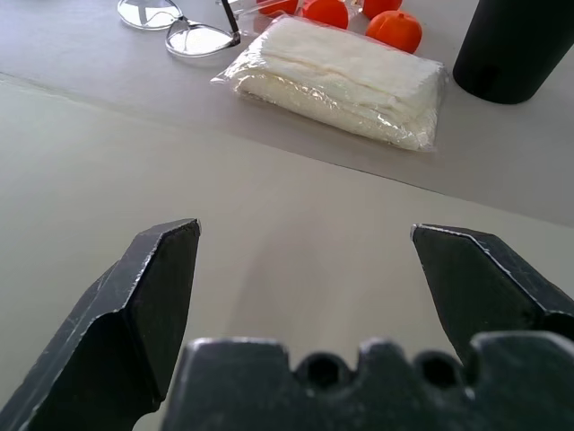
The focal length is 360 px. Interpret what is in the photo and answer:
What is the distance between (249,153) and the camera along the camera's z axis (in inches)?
7.77

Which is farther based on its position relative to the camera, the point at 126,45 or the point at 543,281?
the point at 126,45

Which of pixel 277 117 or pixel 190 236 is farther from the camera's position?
pixel 277 117

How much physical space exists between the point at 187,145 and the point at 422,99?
0.473 ft

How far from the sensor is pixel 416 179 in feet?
0.650

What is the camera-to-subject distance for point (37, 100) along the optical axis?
206 millimetres

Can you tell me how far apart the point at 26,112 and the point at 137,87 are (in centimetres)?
6.4

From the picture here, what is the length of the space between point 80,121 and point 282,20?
155 mm

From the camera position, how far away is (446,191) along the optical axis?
0.193 m

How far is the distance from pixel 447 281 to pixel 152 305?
2.60 inches

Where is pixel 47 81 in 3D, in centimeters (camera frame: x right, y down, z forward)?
(-14.7, -8.4, 21.9)

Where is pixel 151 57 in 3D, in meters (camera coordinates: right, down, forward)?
(-0.094, -0.113, 0.251)

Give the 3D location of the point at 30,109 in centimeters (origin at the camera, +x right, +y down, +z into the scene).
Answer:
(-14.4, -6.0, 19.9)

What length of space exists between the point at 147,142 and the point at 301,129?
0.296 feet

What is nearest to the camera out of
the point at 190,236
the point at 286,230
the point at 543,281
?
the point at 543,281

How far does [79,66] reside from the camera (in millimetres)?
233

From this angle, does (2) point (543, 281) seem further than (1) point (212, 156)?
No

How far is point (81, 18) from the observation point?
275 mm

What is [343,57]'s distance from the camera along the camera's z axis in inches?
9.07

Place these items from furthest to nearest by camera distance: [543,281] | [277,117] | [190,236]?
[277,117] → [190,236] → [543,281]

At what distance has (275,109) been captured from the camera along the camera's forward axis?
22.9 centimetres

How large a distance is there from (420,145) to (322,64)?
0.078m

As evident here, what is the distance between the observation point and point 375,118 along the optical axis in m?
0.208
